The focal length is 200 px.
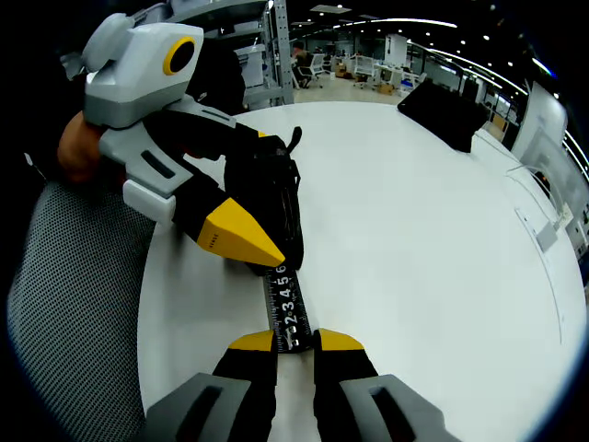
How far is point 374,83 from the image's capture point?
280.6 centimetres

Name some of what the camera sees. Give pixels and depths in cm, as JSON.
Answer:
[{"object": "short blade", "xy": [284, 300], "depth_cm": 12.6}, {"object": "tape measure case", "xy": [271, 183], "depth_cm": 11.8}]

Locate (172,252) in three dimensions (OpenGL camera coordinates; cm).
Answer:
(-13.0, -2.0, -17.5)

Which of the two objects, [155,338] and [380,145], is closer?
[155,338]

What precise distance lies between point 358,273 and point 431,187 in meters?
0.17

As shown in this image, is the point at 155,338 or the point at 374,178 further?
the point at 374,178

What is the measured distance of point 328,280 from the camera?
0.491ft

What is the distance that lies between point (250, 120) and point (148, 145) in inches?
13.78

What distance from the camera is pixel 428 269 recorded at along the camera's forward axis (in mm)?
145

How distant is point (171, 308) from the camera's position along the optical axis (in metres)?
0.14

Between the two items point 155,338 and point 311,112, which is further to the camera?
point 311,112

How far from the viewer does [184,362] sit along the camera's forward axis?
11.3 centimetres

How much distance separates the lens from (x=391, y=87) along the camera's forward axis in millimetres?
2600

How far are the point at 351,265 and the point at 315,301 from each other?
0.04 meters

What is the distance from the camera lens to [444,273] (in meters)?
0.14

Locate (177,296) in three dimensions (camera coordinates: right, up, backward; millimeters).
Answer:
(-108, -56, -148)

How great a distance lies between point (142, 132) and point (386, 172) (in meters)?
0.26

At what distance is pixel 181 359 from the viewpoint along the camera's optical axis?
0.374 feet
